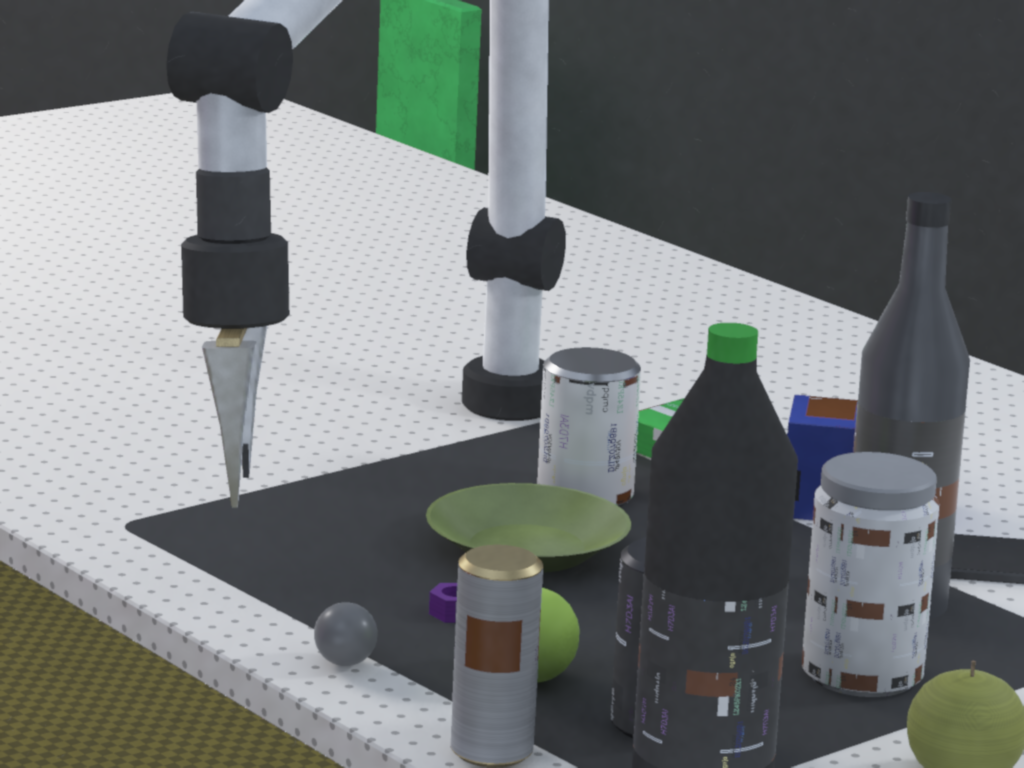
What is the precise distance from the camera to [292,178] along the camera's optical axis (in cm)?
352.2

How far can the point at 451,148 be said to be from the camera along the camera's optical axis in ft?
16.642

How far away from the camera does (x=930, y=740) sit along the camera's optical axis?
86.40 inches

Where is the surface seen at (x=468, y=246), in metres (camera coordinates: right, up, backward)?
(-0.035, 0.111, -2.821)

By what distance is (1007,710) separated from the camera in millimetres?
2193

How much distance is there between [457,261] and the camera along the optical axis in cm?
327.2

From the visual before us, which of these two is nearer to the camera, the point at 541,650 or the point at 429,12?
the point at 541,650

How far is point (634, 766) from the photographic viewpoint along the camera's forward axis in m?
2.155

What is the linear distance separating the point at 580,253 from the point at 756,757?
124.2cm

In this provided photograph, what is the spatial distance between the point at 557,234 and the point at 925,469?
0.574 m

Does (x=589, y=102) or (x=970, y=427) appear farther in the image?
(x=589, y=102)

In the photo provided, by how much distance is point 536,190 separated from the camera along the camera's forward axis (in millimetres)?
2800

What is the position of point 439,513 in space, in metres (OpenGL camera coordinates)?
(-0.054, -0.096, -2.581)

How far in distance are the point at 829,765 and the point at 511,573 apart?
0.820ft

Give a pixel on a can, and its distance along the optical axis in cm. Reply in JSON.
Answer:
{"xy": [496, 655], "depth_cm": 218.5}

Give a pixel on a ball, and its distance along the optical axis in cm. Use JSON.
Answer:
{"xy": [345, 634], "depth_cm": 233.1}

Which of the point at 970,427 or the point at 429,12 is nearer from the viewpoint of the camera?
the point at 970,427

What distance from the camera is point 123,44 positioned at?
5.420 meters

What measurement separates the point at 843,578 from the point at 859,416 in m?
0.175
